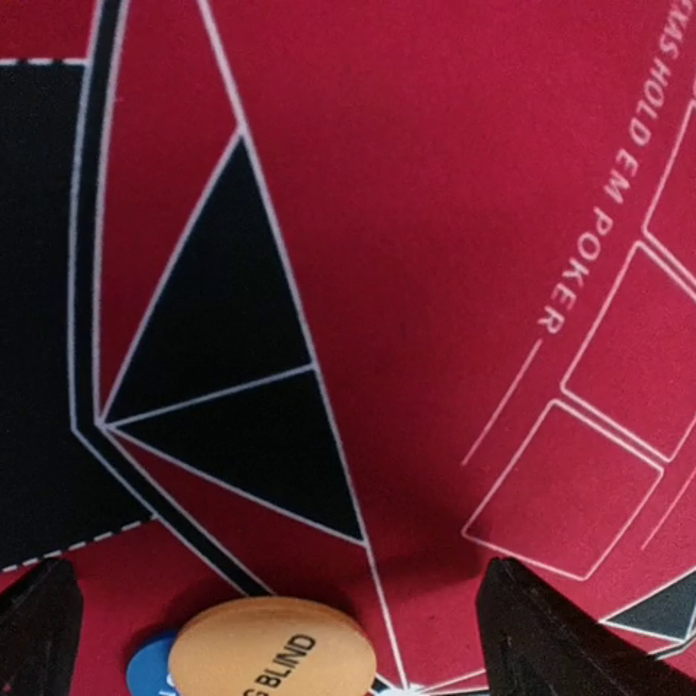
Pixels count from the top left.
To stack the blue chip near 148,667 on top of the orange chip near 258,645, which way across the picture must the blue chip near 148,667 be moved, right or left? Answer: right
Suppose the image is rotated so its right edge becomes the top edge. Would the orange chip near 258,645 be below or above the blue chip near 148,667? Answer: above
